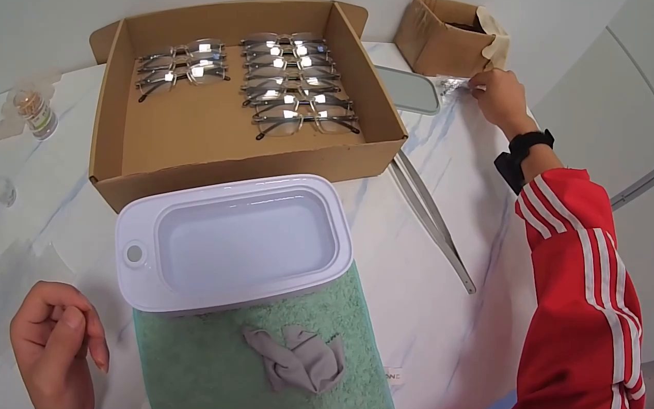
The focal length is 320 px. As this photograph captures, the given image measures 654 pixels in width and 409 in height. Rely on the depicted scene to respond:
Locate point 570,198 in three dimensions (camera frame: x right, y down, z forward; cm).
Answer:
(26.2, -0.1, 26.8)

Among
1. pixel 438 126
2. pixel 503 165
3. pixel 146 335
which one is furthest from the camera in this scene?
pixel 438 126

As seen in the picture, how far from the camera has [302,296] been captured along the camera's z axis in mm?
321

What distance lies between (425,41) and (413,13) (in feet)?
0.17

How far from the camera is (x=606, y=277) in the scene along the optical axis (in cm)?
21.4

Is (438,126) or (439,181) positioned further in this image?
(438,126)

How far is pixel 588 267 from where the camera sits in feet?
0.75

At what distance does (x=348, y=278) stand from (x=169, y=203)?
0.653 ft

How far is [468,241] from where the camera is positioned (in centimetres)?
38.3

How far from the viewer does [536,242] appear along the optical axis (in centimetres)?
31.3

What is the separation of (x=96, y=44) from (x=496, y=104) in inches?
24.11

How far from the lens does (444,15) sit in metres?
0.46

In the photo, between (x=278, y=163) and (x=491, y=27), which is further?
(x=491, y=27)

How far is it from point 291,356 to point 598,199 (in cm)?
37.6

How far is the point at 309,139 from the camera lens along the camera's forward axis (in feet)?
1.29

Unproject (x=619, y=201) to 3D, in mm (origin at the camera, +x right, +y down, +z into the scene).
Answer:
(1525, 25, 1119)

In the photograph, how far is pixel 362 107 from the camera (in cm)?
40.2

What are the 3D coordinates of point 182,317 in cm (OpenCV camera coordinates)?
(-14.6, 11.7, 28.6)

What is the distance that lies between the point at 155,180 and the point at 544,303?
391mm

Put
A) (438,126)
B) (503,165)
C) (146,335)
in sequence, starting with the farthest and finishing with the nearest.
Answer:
(438,126) > (503,165) > (146,335)

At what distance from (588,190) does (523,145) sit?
112 mm

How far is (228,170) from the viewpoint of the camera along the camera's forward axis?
27.6cm

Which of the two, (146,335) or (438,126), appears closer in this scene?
(146,335)
